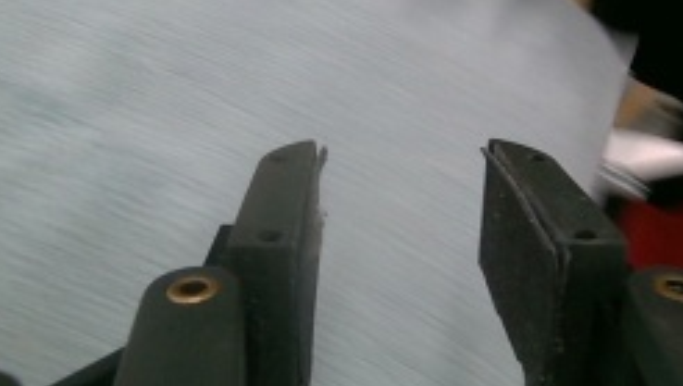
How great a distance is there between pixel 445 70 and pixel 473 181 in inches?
2.59

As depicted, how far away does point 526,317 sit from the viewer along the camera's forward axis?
8.5 cm

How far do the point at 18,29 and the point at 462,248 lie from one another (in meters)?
0.17

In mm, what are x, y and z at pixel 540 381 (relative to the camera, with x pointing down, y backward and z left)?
(25, -81, -26)

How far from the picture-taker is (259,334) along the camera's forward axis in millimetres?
76

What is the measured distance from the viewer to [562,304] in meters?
0.07

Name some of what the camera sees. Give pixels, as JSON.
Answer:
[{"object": "towel", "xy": [34, 70]}]

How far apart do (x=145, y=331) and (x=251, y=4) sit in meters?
0.21

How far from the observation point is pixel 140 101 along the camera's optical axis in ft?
0.65

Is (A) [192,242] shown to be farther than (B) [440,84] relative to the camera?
No

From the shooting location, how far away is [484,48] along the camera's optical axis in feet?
0.97

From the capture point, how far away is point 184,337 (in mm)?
63

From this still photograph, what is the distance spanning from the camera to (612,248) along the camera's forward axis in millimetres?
73

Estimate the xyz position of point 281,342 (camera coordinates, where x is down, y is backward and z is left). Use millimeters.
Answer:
(19, -76, 7)

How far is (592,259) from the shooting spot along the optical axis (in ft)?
0.24
